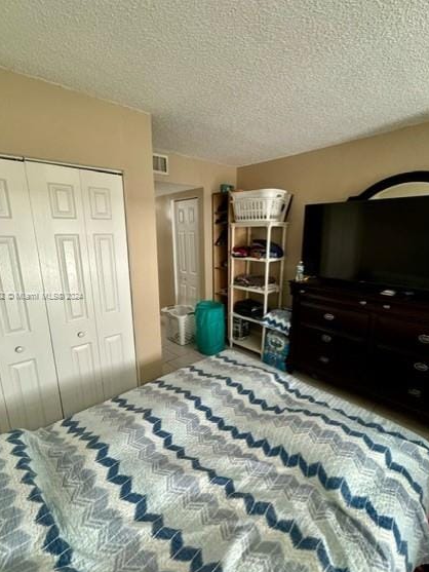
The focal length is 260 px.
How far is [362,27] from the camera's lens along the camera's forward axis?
3.75ft

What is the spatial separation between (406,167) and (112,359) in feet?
9.47

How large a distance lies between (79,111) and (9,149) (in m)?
0.49

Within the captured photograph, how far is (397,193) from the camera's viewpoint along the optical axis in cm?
230

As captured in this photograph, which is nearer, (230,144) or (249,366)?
(249,366)

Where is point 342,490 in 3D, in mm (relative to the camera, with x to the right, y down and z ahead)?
(441, 707, 864)

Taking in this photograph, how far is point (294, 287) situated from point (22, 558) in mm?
2411

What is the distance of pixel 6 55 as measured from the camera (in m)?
1.30

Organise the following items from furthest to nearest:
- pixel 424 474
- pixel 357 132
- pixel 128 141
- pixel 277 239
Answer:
pixel 277 239, pixel 357 132, pixel 128 141, pixel 424 474

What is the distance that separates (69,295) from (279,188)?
257cm

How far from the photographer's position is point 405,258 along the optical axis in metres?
2.07

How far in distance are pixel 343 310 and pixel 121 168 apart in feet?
6.86

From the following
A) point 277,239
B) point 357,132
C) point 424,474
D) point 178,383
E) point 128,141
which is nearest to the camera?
point 424,474

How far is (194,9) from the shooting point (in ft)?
3.46

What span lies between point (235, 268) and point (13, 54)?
2.61 m

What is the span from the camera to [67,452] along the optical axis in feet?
3.46

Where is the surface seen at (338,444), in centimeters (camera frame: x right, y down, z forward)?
(50, 64, 102)

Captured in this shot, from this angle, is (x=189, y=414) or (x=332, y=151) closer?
(x=189, y=414)

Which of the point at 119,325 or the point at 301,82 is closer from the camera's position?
the point at 301,82

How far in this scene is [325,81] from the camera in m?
1.54

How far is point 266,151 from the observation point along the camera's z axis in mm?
2857

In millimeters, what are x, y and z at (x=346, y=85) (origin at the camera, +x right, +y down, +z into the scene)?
(777, -1175, 1574)

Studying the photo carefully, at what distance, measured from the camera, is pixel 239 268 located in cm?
345
